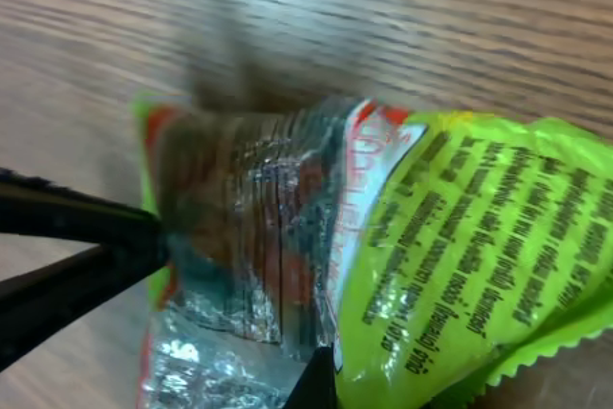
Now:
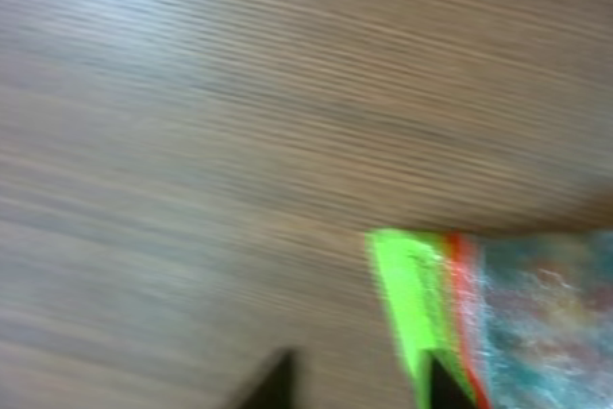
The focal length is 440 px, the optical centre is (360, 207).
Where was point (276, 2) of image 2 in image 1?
out of view
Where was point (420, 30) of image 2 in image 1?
out of view
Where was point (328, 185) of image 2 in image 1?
[542, 46]
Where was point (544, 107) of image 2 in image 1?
out of view
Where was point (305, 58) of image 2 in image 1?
out of view
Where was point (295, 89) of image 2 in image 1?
out of view
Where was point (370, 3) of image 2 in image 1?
out of view
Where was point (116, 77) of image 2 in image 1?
out of view
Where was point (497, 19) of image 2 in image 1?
out of view
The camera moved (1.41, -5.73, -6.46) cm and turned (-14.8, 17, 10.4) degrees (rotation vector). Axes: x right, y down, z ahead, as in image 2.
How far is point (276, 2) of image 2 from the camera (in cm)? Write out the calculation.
Match in image 1: out of view, so can't triangulate
Estimated depth ≈ 13.6 cm
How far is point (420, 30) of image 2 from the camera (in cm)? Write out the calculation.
Match in image 1: out of view, so can't triangulate
Estimated depth ≈ 13.5 cm
